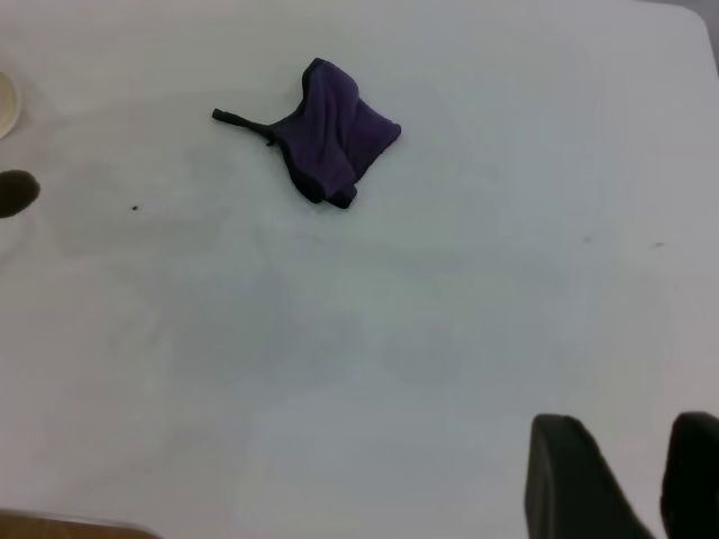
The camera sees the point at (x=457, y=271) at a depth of 539 millimetres.
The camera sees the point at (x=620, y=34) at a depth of 688 millimetres.
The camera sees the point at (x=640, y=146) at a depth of 612 millimetres.
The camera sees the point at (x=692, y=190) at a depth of 588 millimetres.
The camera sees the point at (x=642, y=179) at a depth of 593 millimetres.
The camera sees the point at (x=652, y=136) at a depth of 618 millimetres.
